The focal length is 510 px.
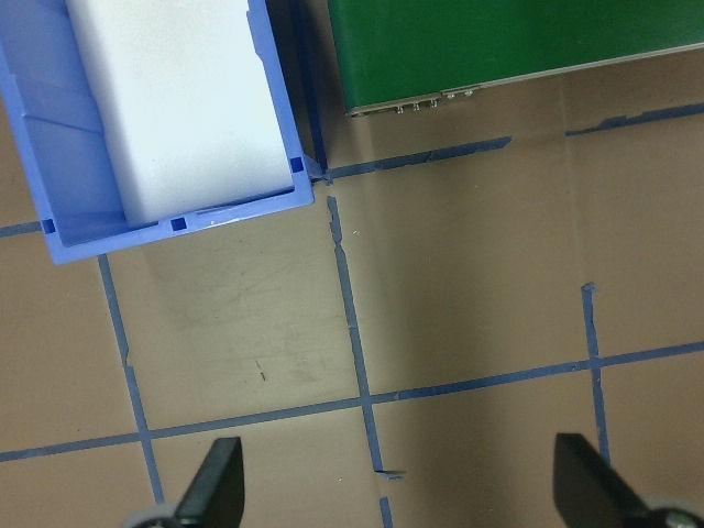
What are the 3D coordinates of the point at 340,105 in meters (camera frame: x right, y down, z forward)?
(-0.016, -0.155, 0.495)

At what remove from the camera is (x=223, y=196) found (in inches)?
19.59

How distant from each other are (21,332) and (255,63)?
1.234 feet

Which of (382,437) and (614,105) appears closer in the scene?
(614,105)

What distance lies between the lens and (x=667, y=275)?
0.513 meters

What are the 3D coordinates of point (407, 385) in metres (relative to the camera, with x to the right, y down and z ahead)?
(0.054, 0.128, 0.539)

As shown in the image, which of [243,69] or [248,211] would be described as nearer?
[248,211]

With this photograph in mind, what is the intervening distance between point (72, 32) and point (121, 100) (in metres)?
0.075

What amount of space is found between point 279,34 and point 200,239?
0.215 meters

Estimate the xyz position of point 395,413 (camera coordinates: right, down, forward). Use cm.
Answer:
(4.2, 15.9, 54.5)

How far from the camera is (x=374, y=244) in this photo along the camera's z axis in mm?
516

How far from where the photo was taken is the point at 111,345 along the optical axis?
541mm

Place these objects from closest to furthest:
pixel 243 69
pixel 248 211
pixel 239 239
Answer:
pixel 248 211 → pixel 243 69 → pixel 239 239

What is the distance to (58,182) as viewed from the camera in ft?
1.352

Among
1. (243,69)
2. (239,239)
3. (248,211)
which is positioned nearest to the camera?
(248,211)

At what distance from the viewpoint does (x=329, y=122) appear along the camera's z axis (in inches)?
19.59

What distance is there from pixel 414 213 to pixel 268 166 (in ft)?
0.492

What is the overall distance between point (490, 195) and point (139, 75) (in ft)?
1.171

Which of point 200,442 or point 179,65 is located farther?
point 200,442

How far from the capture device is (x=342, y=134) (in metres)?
0.499

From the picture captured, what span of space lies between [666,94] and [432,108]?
22.2cm

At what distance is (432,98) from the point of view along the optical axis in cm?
42.2

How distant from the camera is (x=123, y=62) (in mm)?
480
